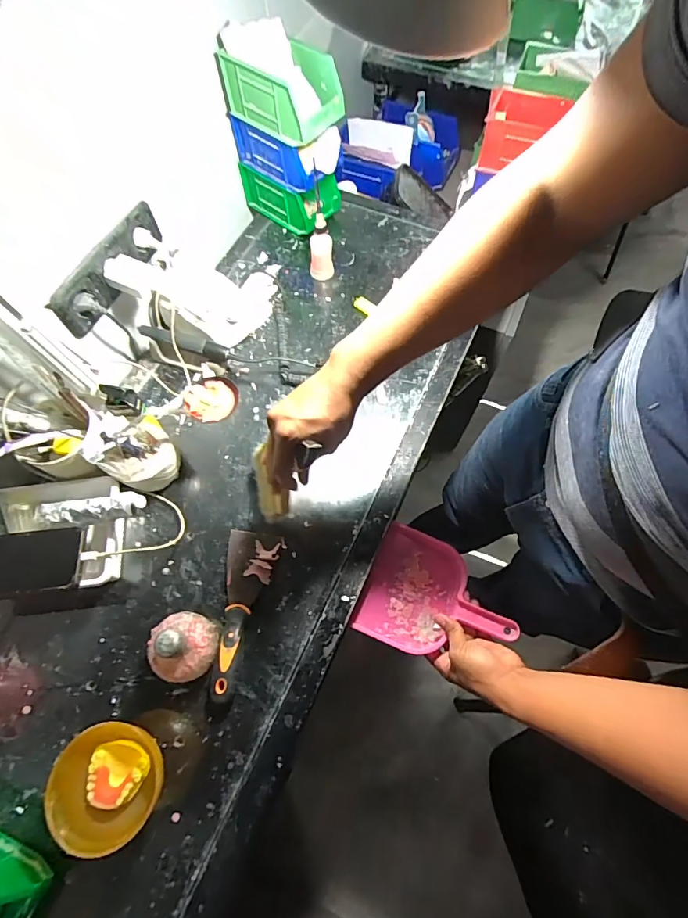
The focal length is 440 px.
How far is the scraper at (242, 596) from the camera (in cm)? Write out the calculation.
Opposite edges: (255, 532), (226, 709)
Real span ≈ 23.0 cm
Apparent span = √((255 - 226)² + (709 - 532)²) = 179 px
Distance = focal length × real span / apparent span = 440 × 23.0 / 179 = 56.5 cm
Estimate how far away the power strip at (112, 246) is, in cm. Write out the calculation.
Opposite edges: (153, 216), (61, 322)
Real span ≈ 20.3 cm
Apparent span = √((153 - 61)² + (322 - 216)²) = 140 px
Distance = focal length × real span / apparent span = 440 × 20.3 / 140 = 63.8 cm
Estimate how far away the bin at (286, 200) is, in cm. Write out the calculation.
Opposite edges: (243, 191), (341, 205)
Real span ≈ 19.1 cm
Apparent span = √((341 - 243)² + (205 - 191)²) = 99 px
Distance = focal length × real span / apparent span = 440 × 19.1 / 99 = 84.9 cm
